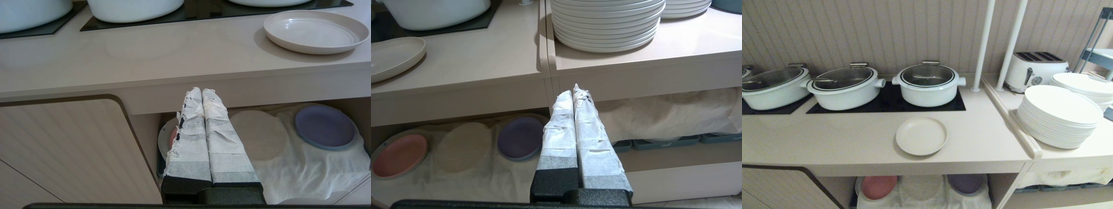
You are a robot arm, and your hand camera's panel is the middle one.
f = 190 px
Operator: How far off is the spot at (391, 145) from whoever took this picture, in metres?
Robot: 0.795
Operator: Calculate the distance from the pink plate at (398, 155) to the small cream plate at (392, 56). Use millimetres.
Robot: 506
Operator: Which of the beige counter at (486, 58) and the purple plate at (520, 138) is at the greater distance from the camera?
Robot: purple plate
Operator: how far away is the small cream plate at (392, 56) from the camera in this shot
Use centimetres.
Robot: 47.8
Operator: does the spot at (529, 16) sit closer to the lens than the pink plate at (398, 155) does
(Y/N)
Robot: Y
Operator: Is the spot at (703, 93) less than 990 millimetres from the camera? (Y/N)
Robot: Y
